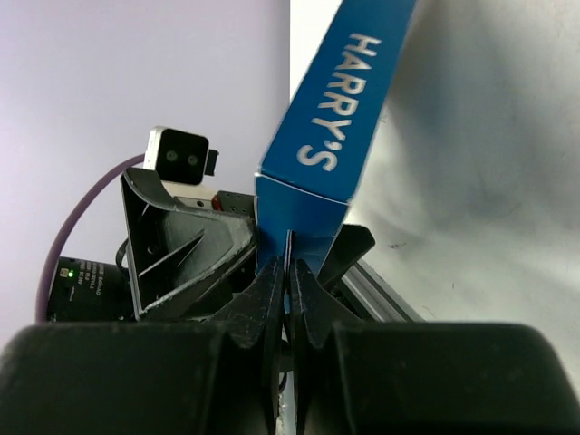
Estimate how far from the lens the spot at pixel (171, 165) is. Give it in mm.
283 millimetres
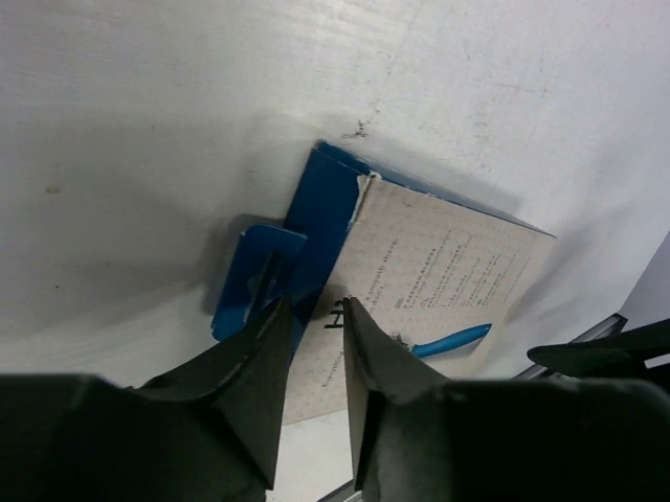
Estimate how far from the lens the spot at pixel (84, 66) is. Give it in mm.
104 millimetres
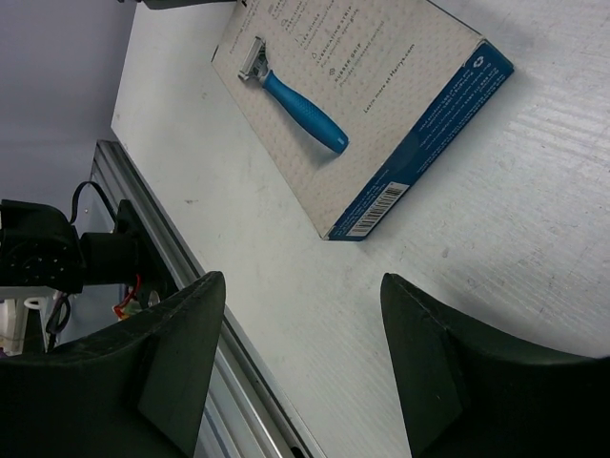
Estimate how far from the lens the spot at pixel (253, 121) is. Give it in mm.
243 millimetres
